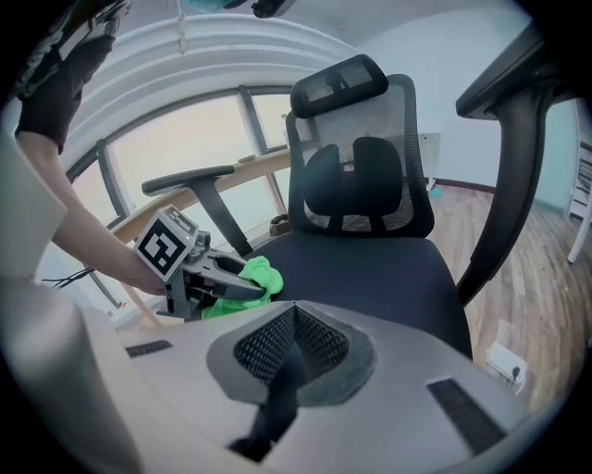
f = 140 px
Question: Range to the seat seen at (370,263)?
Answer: 0.259 m

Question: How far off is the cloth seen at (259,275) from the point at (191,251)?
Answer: 0.102 m

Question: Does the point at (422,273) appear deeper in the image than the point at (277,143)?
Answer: no

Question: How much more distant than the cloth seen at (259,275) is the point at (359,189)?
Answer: 0.180 m

